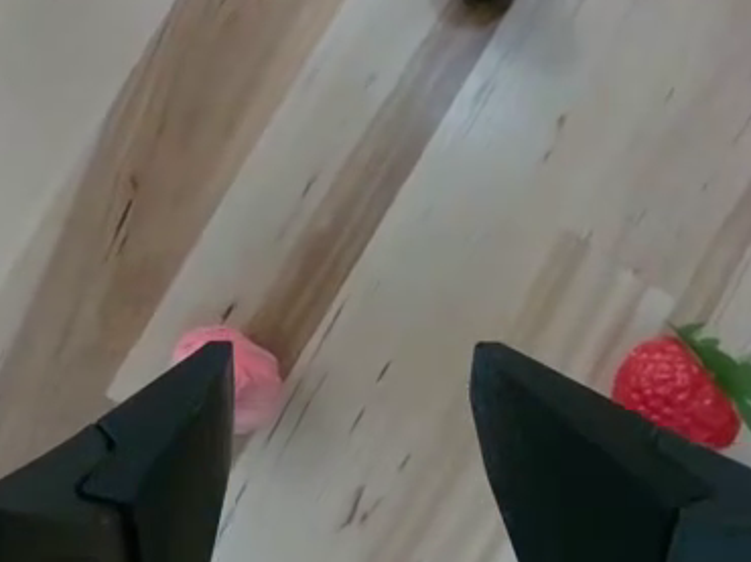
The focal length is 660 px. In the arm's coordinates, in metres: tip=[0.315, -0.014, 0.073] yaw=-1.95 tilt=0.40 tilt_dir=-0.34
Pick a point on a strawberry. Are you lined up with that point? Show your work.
Strawberry: at (691, 388)
Where the gripper would land: (345, 340)
Gap right in the picture: about 0.087 m
Gap up in the picture: about -0.011 m
Picture right, in the arm's axes = (cos(yaw), sin(yaw)) = (cos(-1.95), sin(-1.95)) = (-0.370, -0.929)
Picture up, in the arm's axes = (-sin(yaw), cos(yaw)) = (0.929, -0.370)
Move = gap right * picture right + gap up * picture up = 0.087 * (-0.370, -0.929) + (-0.011) * (0.929, -0.370) = (-0.042, -0.077) m
Target = tip + move = (0.315, -0.014) + (-0.042, -0.077) = (0.273, -0.091) m
Distance to move = sqrt((-0.042)^2 + (-0.077)^2) = 0.088 m
Lined up (within 0.02 m)? 0.088 >= 0.02, so no
